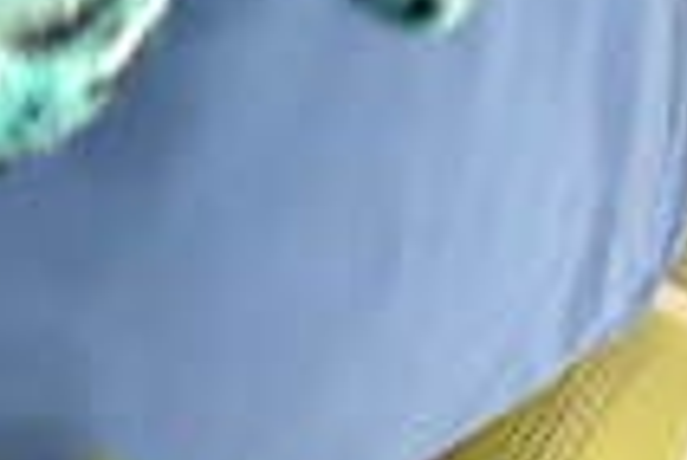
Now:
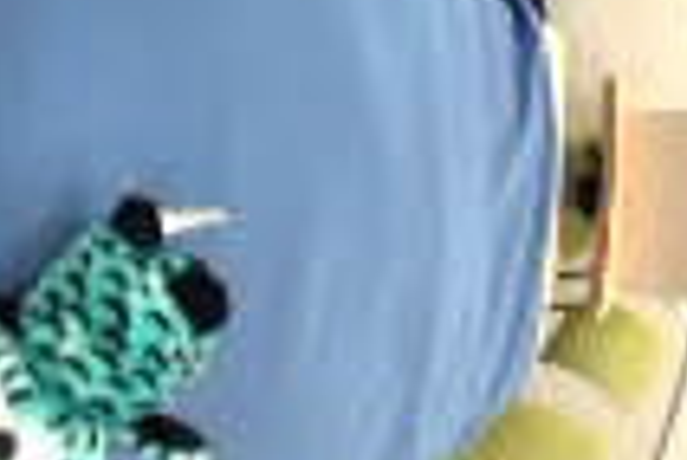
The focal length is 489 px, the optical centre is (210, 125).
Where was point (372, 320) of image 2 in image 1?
[586, 45]
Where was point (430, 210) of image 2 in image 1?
out of view
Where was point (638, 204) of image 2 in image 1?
out of view
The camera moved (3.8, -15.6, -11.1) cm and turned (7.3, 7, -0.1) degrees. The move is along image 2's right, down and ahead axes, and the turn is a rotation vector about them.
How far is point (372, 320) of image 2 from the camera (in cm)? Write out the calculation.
Match in image 1: (586, 45)
Lens distortion: too large to triangulate
Depth by eye ≈ 33.5 cm
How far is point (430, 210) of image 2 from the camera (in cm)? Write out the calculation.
Match in image 1: out of view, so can't triangulate
Depth by eye ≈ 37.2 cm
